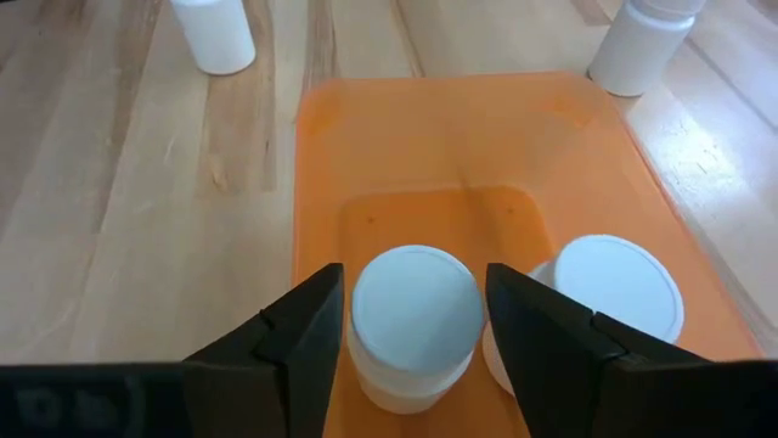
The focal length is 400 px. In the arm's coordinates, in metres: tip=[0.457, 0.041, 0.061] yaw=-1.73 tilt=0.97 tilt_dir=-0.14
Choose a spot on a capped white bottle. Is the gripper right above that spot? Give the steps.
Capped white bottle: at (413, 309)
Spot straight below the gripper: (424, 286)
Gap right in the image ≈ -0.003 m
Gap up in the image ≈ -0.009 m
Image right, in the arm's axes = (cos(yaw), sin(yaw)) = (cos(-1.73), sin(-1.73)) = (-0.159, -0.987)
Image up, in the arm's axes = (-sin(yaw), cos(yaw)) = (0.987, -0.159)
Move = gap right × image right + gap up × image up = -0.003 × (-0.159, -0.987) + (-0.009) × (0.987, -0.159) = (-0.008, 0.004) m
New position = tip + move = (0.457, 0.041) + (-0.008, 0.004) = (0.449, 0.045) m
Distance to move = √((-0.008)² + 0.004²) = 0.009 m
Lined up (within 0.02 m)? 0.009 < 0.02, so yes
